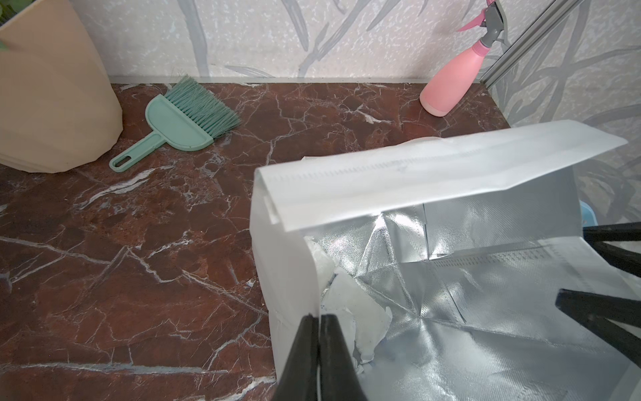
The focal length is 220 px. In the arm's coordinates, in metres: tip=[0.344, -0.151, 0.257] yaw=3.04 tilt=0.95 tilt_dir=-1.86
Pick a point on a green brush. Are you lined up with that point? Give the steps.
Green brush: at (188, 117)
Going straight down, the gripper lands at: (275, 320)
Gap right in the picture ≈ -0.172 m
Gap up in the picture ≈ 0.290 m
Picture right, in the arm's axes = (cos(yaw), sin(yaw)) = (cos(3.04), sin(3.04)) = (-0.995, 0.101)
Picture up, in the arm's axes = (-sin(yaw), cos(yaw)) = (-0.101, -0.995)
Move = gap right * picture right + gap up * picture up = -0.172 * (-0.995, 0.101) + 0.290 * (-0.101, -0.995) = (0.142, -0.306) m
New position = tip + move = (0.344, -0.151) + (0.142, -0.306) = (0.486, -0.457) m
Length of the move = sqrt(0.142^2 + (-0.306)^2) = 0.337 m
Lined up (within 0.02 m)? 0.337 >= 0.02, so no
